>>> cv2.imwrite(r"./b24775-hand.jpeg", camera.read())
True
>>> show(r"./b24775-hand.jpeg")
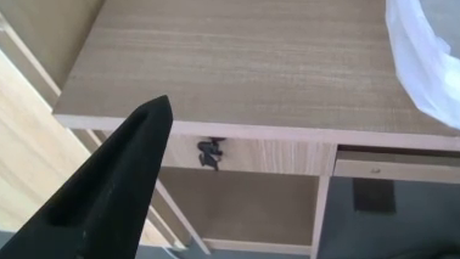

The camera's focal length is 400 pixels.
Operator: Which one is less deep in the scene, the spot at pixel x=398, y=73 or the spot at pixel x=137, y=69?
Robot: The spot at pixel x=398, y=73.
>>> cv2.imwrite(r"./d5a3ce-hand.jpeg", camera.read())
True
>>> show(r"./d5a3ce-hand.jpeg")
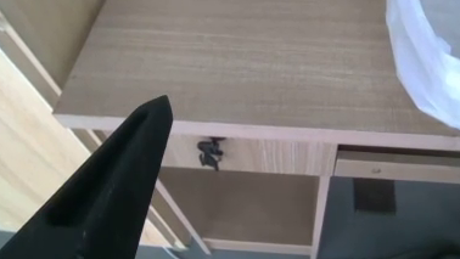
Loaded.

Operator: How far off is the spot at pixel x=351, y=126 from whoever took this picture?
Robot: About 16.1 in.
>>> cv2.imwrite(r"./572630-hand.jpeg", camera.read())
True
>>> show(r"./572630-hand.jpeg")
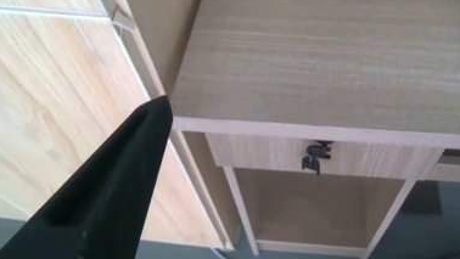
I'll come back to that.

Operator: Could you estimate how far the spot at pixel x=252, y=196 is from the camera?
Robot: About 36.2 in.
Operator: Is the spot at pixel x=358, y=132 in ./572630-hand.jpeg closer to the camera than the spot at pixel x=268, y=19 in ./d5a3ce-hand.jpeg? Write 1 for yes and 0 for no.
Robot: 1
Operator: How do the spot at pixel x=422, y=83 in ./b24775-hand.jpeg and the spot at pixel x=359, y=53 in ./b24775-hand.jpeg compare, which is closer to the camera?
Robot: The spot at pixel x=422, y=83 in ./b24775-hand.jpeg.
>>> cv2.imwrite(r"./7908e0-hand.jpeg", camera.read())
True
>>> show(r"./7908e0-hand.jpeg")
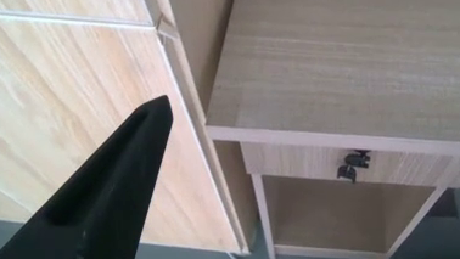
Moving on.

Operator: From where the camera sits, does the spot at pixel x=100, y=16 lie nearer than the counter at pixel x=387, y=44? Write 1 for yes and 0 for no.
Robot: 1
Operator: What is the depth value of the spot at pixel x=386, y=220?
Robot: About 34.4 in.
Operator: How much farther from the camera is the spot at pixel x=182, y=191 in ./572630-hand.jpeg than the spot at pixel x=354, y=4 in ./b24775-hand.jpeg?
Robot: 7.8 in.
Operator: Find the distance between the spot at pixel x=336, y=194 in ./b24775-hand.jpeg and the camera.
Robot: About 43.5 in.
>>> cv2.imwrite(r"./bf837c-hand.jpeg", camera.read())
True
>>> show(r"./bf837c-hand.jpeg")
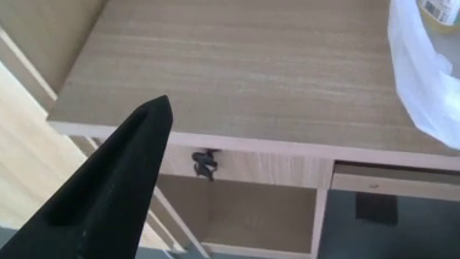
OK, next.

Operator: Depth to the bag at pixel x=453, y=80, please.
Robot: About 12.4 in.
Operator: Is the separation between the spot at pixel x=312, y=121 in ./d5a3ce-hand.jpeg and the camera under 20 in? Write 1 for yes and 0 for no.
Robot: 1
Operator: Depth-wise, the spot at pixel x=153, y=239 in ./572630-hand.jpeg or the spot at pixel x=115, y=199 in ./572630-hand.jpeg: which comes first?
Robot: The spot at pixel x=115, y=199 in ./572630-hand.jpeg.
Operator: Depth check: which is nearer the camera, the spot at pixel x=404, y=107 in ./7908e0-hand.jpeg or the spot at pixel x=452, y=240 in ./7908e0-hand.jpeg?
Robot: The spot at pixel x=404, y=107 in ./7908e0-hand.jpeg.
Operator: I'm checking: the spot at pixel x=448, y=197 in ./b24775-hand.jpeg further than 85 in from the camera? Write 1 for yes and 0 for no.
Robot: 0
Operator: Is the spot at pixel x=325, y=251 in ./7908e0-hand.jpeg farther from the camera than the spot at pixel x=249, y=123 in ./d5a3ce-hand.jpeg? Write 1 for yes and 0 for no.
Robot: 1
